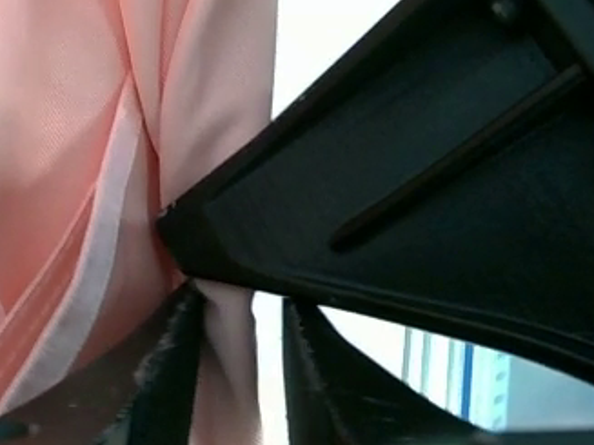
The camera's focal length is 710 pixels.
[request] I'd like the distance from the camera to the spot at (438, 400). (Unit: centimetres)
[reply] Around 29.4cm.
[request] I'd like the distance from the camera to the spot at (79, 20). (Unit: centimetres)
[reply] Around 12.0cm.
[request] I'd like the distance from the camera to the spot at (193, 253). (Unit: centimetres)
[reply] Around 13.3cm.
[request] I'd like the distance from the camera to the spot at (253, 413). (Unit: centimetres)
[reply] Around 14.6cm.
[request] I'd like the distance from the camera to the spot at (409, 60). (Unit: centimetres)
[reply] Around 11.3cm.
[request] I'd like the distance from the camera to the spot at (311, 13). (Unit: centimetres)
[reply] Around 19.4cm.
